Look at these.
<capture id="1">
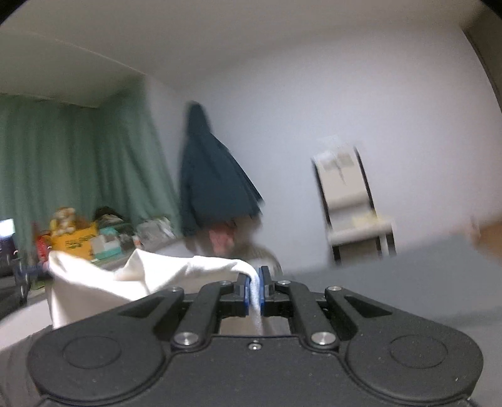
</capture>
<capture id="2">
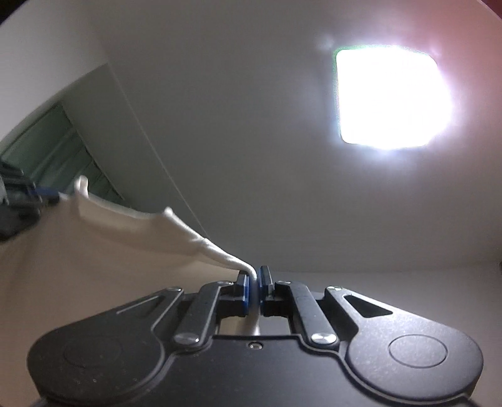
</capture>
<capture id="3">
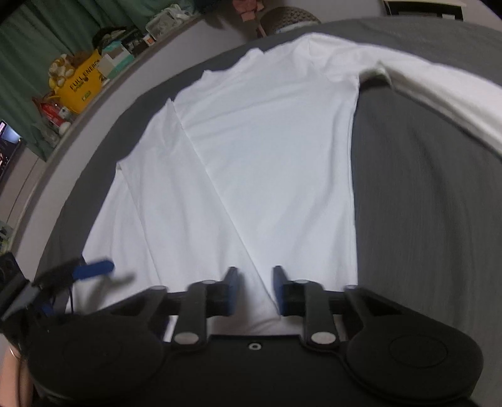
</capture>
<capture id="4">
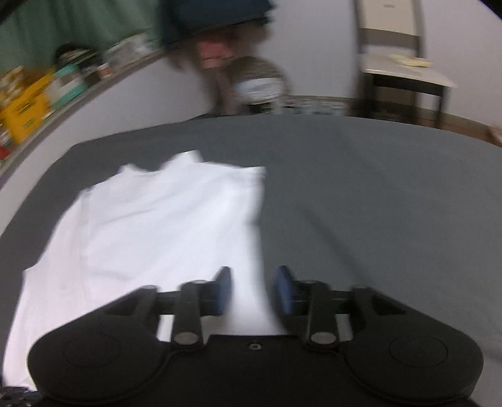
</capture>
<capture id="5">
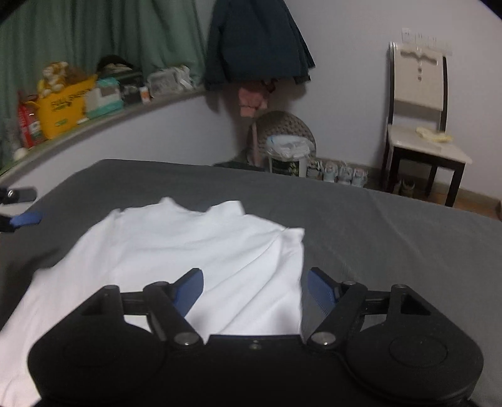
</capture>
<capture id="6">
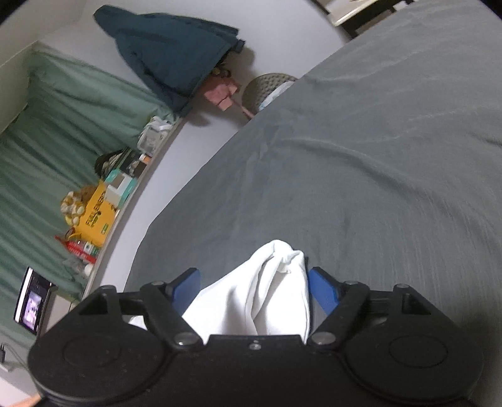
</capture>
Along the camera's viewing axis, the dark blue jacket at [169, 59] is 0.92 m out.
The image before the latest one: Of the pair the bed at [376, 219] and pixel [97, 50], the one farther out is pixel [97, 50].
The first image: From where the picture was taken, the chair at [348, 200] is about 1.53 m away.
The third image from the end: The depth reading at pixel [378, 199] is 0.20 m.
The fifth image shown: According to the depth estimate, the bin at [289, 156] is 1.32 m from the camera.
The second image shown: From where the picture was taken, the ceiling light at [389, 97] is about 0.75 m away.
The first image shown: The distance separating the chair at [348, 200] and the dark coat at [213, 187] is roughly 0.92 m.
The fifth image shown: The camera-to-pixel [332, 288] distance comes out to 0.10 m.
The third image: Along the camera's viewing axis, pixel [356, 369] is 0.04 m out.
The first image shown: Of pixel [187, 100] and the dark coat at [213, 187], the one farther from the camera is pixel [187, 100].
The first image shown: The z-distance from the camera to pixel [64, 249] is 1.02 m.
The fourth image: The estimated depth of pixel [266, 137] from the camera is 0.29 m.
